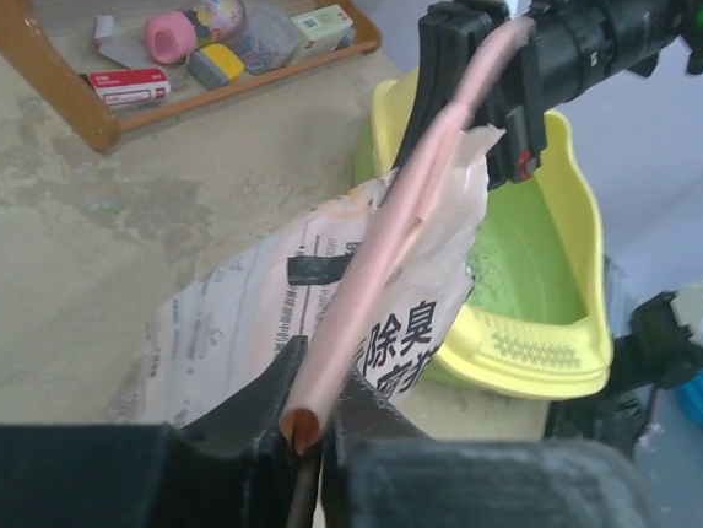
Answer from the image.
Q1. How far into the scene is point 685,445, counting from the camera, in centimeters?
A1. Depth: 66.2 cm.

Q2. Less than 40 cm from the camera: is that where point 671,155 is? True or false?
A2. false

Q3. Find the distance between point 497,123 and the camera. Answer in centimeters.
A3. Maybe 27.2 cm.

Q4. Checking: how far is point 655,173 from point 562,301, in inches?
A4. 12.9 in or so.

